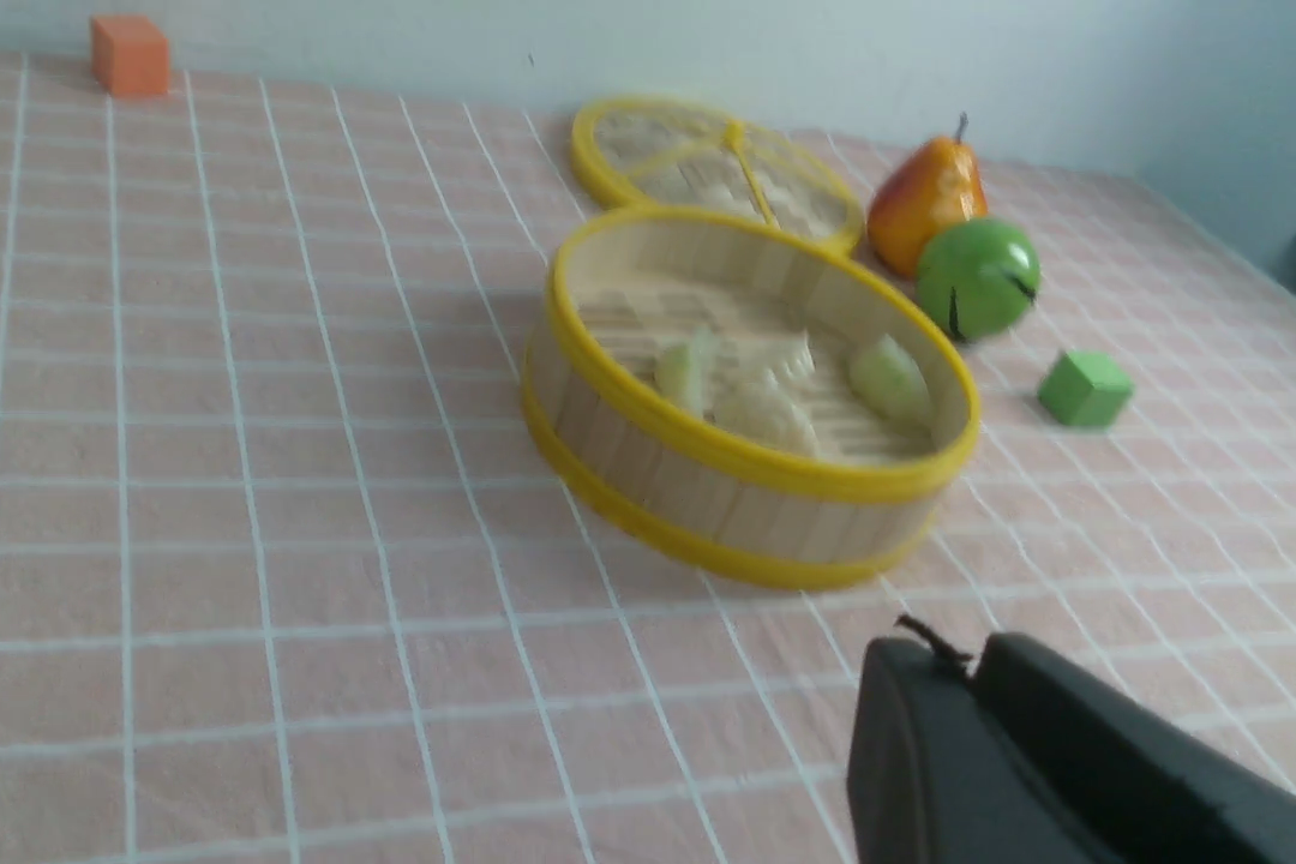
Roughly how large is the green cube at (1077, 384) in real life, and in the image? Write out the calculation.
Physical size ≈ 4.9 cm
Edge pixels: (1052, 366), (1117, 413)
Size in the image = √((1117 - 1052)² + (413 - 366)²) = 80 px
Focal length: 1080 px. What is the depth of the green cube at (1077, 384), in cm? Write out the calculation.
Distance = focal length · physical size / size in the image = 1080 · 4.9 / 80 = 66.2 cm
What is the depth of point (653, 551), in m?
0.51
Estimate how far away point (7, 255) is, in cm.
54.8
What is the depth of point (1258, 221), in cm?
111.3
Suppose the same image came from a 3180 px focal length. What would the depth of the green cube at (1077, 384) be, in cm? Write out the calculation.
Distance = focal length · physical size / size in the image = 3180 · 4.9 / 80 = 194.8 cm
